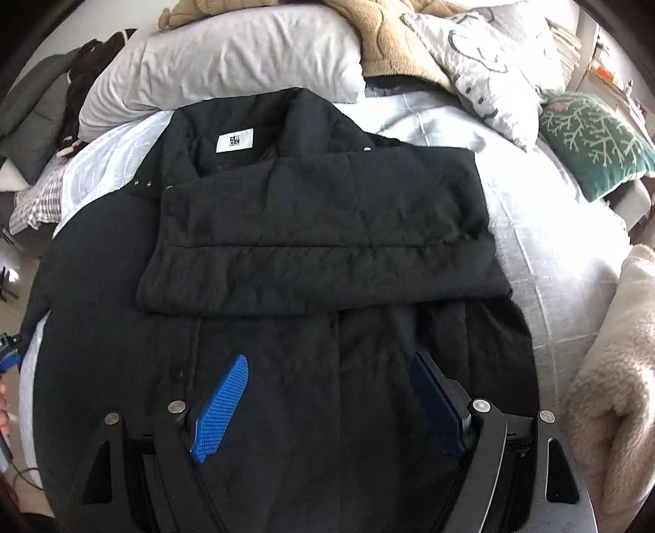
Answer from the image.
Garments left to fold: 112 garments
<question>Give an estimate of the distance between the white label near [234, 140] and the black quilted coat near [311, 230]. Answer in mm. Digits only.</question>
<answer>209</answer>
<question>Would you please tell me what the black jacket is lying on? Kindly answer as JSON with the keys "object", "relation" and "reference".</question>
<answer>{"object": "black jacket", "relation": "on", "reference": "bed"}</answer>
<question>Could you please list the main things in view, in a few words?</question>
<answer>Black jacket, bed, pillows, blankets, gripper jaws</answer>
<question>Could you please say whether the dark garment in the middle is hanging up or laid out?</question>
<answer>Laid out, partly folded</answer>
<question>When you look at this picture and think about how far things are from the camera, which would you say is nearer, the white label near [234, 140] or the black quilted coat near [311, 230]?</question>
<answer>black quilted coat</answer>
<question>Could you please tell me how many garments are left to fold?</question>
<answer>There are 112 garments left to fold.</answer>
